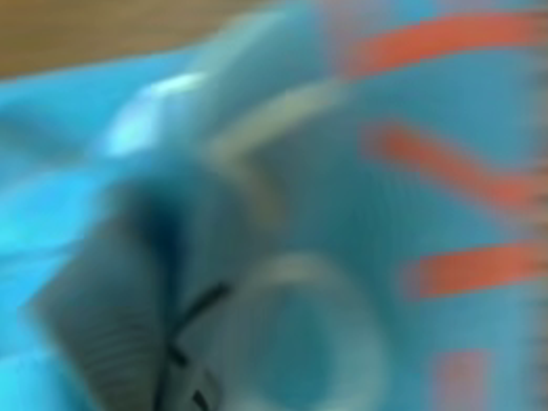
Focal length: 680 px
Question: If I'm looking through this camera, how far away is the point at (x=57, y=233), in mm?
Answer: 160

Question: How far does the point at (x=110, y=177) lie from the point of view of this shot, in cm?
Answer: 16.6

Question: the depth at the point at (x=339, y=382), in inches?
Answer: 6.9

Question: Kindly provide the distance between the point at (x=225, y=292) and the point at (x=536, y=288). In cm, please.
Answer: 7.9

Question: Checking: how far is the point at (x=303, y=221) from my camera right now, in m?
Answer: 0.173

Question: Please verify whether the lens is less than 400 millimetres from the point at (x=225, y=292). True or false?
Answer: True

